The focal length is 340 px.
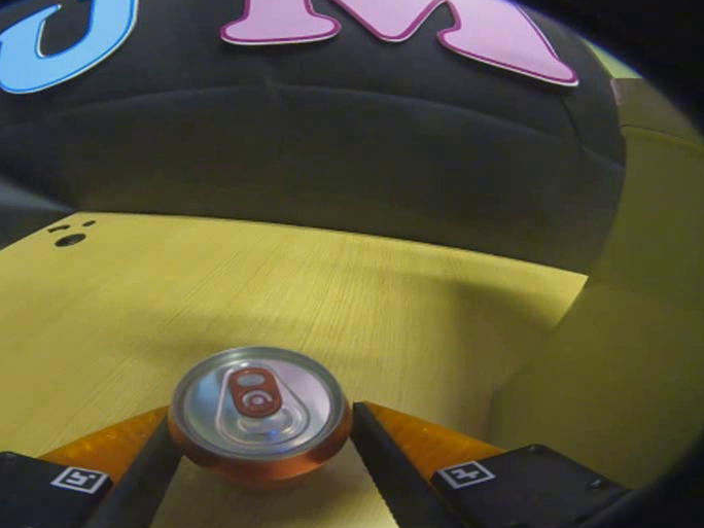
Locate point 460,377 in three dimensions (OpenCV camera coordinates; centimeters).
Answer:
(10.7, 11.3, 27.4)

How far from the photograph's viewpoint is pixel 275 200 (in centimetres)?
47.0

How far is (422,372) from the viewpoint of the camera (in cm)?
27.4

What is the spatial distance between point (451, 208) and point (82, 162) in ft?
1.998

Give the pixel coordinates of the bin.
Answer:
(644, 325)

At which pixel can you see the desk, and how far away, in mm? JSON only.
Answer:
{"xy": [16, 346], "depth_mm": 193}

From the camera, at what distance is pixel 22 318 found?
0.231 m

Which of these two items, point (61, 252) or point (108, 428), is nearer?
point (108, 428)

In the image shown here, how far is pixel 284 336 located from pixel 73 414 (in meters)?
0.208

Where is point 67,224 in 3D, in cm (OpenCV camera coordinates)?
(-57.9, -11.4, 48.2)

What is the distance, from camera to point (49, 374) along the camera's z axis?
0.595 ft

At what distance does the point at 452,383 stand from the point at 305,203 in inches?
13.41

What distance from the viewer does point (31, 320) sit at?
0.765ft

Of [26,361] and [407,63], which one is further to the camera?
[407,63]

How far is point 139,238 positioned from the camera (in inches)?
17.68

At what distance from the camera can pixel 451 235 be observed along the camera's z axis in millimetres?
491

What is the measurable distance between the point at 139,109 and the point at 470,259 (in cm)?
55.3

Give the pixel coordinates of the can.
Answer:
[259,413]

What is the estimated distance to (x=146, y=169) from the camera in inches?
16.67

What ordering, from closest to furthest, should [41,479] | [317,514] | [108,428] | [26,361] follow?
[41,479] < [108,428] < [317,514] < [26,361]
